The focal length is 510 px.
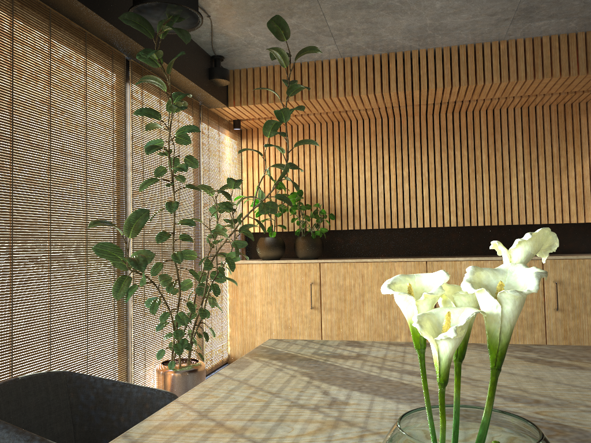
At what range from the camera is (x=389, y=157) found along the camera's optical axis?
6772 millimetres

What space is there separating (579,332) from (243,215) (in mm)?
4234

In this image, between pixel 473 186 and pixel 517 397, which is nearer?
pixel 517 397

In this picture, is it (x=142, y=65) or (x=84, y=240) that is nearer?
(x=84, y=240)

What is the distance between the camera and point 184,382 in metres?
4.34

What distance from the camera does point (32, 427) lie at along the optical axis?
6.79 feet

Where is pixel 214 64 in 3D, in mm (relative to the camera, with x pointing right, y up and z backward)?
(-871, 1683, -5498)

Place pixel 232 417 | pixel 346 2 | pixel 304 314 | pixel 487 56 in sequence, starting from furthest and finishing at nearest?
pixel 304 314 → pixel 487 56 → pixel 346 2 → pixel 232 417

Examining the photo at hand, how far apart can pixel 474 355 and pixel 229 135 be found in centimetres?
492

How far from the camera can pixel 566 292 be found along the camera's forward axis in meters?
5.48

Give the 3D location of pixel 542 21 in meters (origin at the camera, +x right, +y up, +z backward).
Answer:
(2.31, 1.87, -4.78)

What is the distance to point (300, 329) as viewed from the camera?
20.1ft

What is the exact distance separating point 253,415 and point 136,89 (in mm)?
3567

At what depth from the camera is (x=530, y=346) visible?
2511 millimetres

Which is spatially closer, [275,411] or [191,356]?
[275,411]

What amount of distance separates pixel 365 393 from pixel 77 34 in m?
3.25

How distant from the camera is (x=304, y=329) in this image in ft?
20.1

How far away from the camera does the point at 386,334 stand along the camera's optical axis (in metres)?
5.90

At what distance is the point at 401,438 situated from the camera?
0.77 meters

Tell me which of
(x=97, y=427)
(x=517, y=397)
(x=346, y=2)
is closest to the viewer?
(x=517, y=397)

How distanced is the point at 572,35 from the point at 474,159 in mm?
1847

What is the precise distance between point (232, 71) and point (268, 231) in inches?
82.2

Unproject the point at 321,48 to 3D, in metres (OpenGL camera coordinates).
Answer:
(0.27, 1.80, -5.32)
